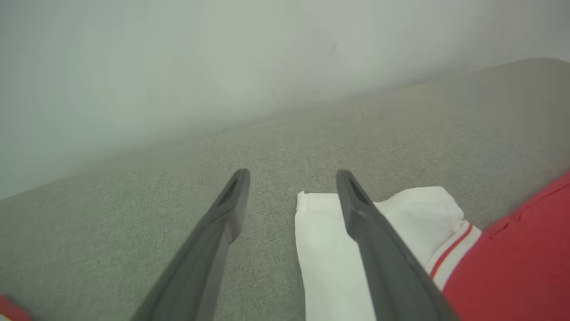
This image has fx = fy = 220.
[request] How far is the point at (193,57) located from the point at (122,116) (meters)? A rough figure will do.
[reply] Best guess: 0.15 meters.
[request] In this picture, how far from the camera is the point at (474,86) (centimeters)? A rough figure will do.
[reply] That's 36 centimeters.
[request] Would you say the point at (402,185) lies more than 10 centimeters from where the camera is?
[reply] yes
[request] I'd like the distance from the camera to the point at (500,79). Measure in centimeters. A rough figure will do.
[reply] About 38 centimeters.
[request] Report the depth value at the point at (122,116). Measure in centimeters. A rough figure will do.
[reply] 34 centimeters.
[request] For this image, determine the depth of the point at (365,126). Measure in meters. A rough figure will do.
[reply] Roughly 0.29 meters.
